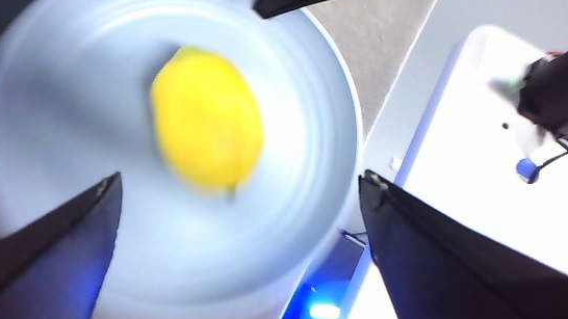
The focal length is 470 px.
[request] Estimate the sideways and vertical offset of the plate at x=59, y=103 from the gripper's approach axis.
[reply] 4.4 in left and 1.4 in down
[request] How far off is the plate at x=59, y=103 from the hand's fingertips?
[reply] 7.7 in
